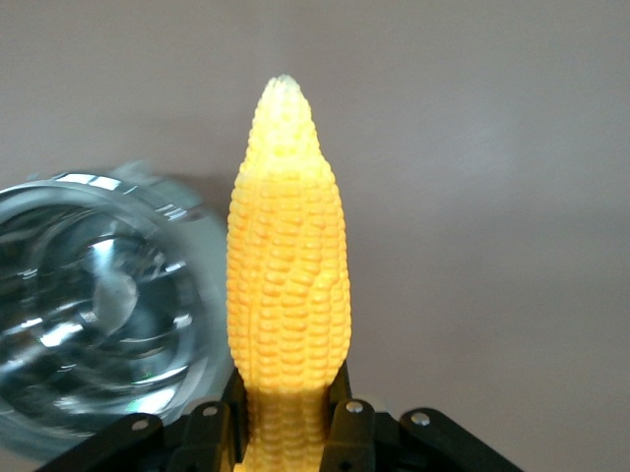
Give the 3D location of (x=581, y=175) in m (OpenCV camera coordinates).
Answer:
(0.286, -0.067, 0.410)

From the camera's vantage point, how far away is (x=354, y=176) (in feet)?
1.348

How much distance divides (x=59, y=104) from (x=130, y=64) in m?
0.089

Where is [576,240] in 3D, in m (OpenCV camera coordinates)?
(0.288, 0.003, 0.420)

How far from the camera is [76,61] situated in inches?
15.55

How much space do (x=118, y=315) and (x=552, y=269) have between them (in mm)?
472

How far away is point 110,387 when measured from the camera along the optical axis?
14.61 inches

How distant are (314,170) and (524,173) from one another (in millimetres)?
369

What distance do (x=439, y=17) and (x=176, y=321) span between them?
1.338ft

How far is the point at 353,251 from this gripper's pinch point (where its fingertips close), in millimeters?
268

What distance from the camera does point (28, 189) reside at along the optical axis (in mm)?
302

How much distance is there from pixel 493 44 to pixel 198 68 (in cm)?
30.7

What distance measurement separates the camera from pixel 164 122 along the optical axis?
1.322 ft

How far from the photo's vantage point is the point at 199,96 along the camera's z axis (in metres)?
0.399

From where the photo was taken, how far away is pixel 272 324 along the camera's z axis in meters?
0.119

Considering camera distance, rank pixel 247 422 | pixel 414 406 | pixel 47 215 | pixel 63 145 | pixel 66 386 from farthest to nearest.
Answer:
pixel 414 406 > pixel 63 145 > pixel 66 386 > pixel 47 215 > pixel 247 422

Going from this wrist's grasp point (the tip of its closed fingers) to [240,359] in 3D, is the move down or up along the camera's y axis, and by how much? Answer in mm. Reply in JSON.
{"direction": "up", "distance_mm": 19}

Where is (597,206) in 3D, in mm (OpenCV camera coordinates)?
(307, -35, 414)

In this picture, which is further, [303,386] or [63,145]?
[63,145]

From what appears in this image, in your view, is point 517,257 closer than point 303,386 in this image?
No

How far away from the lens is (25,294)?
1.178ft

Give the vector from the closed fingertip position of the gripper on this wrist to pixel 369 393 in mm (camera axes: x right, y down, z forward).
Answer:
(72, 125, 284)

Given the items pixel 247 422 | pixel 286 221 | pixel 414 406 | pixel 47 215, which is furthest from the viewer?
pixel 414 406

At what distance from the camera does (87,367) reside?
14.76 inches

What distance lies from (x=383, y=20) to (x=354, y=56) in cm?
4.6

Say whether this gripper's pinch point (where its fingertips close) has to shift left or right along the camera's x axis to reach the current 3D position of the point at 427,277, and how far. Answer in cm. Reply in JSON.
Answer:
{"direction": "right", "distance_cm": 13.4}

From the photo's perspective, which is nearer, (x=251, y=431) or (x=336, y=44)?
(x=251, y=431)
